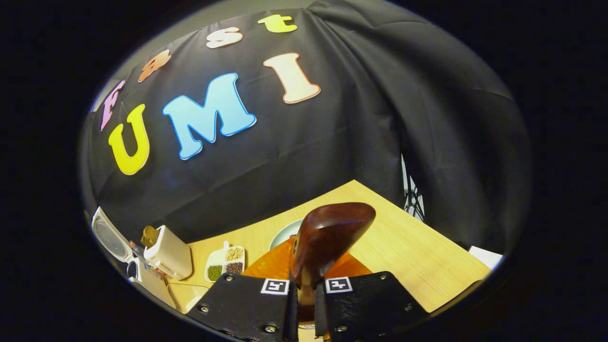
> Can you tell how far the surface at (246,161) is from the camera?
The surface at (246,161) sits about 55.8cm away.
> What is the direct line distance between the surface at (282,135) and the surface at (349,269)?
It comes to 55.9cm.
> Please estimate how far the surface at (403,172) lies from the surface at (267,125).
Straight line: 67.0cm.
> How far away from the viewer does the surface at (293,285) sit?
Roughly 6.8cm.
